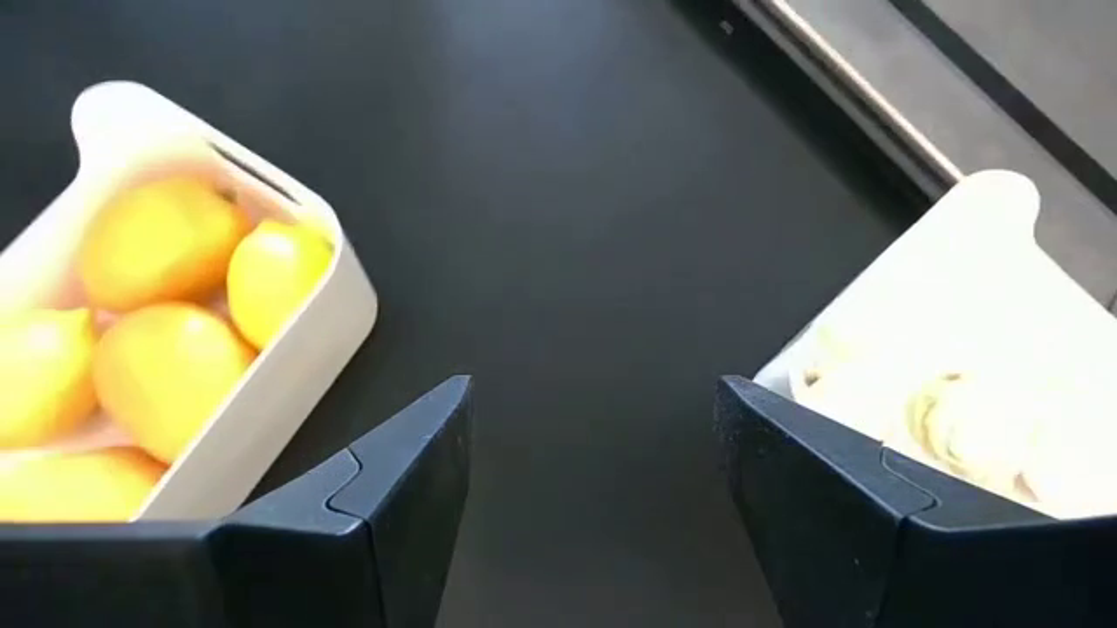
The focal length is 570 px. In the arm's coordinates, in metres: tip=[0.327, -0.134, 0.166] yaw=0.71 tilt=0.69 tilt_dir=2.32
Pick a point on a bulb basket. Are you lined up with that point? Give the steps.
Bulb basket: pixel (978, 332)
Spot straight below the gripper: (590, 469)
Gap right in the image ≈ 0.173 m
Gap up in the image ≈ 0.057 m
Image right, in the arm's axes = (cos(yaw), sin(yaw)) = (cos(0.71), sin(0.71)) = (0.758, 0.652)
Image up, in the arm's axes = (-sin(yaw), cos(yaw)) = (-0.652, 0.758)
Move = gap right × image right + gap up × image up = 0.173 × (0.758, 0.652) + 0.057 × (-0.652, 0.758) = (0.094, 0.156) m
New position = tip + move = (0.327, -0.134) + (0.094, 0.156) = (0.421, 0.022) m
Distance to move = √(0.094² + 0.156²) = 0.182 m
Lined up (within 0.02 m)? 0.182 ≥ 0.02, so no
